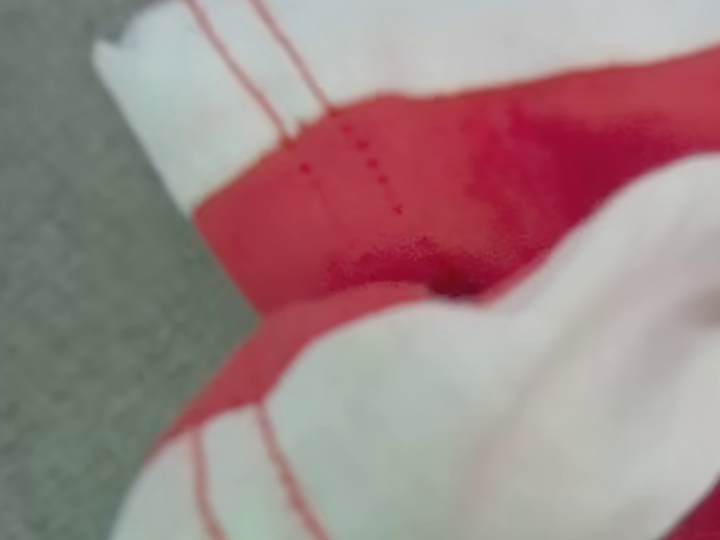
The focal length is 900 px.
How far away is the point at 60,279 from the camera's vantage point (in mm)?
95

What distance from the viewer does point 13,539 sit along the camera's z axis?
0.305ft

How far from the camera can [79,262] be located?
95 mm

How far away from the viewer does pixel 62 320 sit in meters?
0.09

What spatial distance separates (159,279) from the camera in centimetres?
9.6
